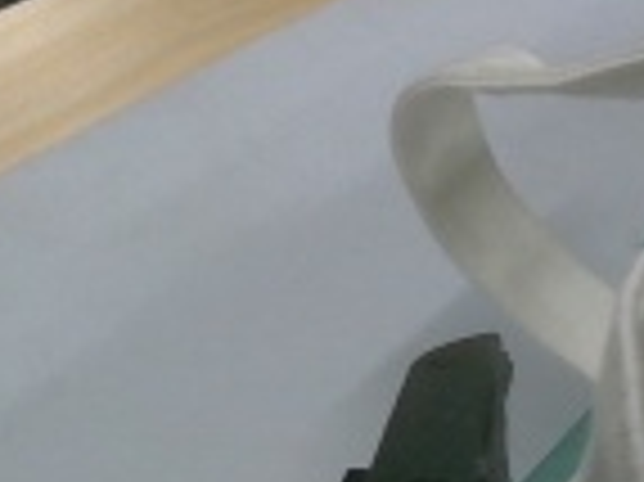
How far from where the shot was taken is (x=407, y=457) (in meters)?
0.08

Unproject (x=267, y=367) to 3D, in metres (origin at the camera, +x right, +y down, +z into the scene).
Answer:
(-0.012, 0.032, 0.251)

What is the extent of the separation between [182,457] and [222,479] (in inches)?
0.44

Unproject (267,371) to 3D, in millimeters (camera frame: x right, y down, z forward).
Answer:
(-12, 33, 250)

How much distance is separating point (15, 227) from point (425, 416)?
20.7 cm

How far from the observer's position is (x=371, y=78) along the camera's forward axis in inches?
12.03

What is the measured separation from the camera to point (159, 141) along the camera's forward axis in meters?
0.29

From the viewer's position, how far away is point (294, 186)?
0.927 ft

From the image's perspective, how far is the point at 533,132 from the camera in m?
0.29

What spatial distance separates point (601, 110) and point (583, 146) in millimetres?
16

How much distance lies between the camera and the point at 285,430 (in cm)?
24.0

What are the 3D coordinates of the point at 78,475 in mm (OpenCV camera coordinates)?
(-54, 54, 236)

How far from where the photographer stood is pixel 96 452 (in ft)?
0.78

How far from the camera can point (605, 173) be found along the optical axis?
0.930ft

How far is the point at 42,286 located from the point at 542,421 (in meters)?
0.13

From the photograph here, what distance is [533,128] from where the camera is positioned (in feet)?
0.97

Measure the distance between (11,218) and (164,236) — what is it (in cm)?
3.8
